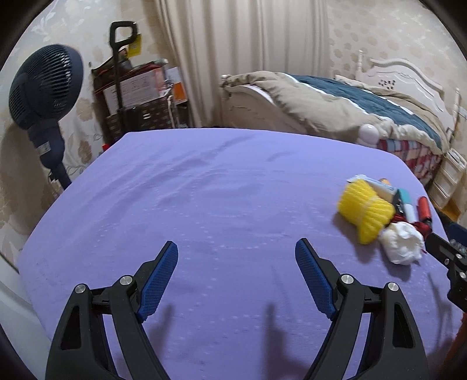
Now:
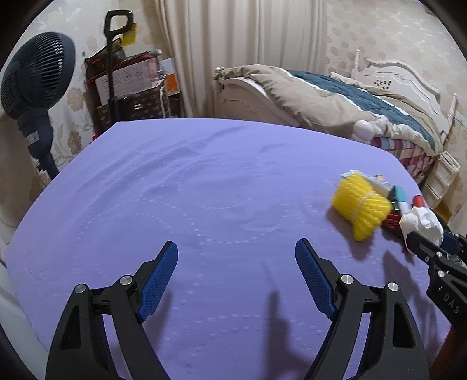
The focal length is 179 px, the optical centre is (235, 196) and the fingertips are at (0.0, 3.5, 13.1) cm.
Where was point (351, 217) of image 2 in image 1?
[356, 222]
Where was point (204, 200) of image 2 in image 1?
[216, 209]
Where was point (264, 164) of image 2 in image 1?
[271, 173]
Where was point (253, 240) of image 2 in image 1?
[263, 245]
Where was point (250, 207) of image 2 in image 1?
[259, 215]
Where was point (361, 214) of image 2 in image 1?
[365, 219]
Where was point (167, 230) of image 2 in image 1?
[182, 237]
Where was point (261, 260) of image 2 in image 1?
[271, 264]
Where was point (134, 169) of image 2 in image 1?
[148, 180]
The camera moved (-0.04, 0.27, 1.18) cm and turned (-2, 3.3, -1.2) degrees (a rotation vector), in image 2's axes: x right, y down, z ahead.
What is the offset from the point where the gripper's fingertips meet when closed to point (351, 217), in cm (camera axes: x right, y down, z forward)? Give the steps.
In image 1: (356, 222)
Lens distortion: too large to triangulate
Depth ≈ 16.6 cm
Right of the camera ≈ 12.7 cm
Down from the camera ≈ 2.4 cm
From the fingertips = (right, down, depth) − fingertips = (12.7, 2.4, 16.6) − (0.0, 3.5, 13.1) = (12.7, -1.1, 3.5) cm
Between the fingers? no
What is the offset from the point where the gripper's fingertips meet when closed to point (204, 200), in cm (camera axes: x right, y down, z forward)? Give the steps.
In image 1: (216, 209)
Lens distortion: small
With the camera's turn undone = (216, 209) rotated by (2, -3.3, 1.2) degrees = (205, 202)
Shift in y = 202 − 200 = 2 px, too small to triangulate
Depth ≈ 20.5 cm
Right of the camera = (x − centre x) × depth / focal length = (204 − 235) × 20.5 / 179 = -3.6 cm
Down from the camera = (y − centre y) × depth / focal length = (200 − 196) × 20.5 / 179 = 0.5 cm
From the fingertips = (right, down, depth) − fingertips = (-3.6, 0.5, 20.5) − (0.0, 3.5, 13.1) = (-3.6, -3.0, 7.4) cm
Between the fingers? no
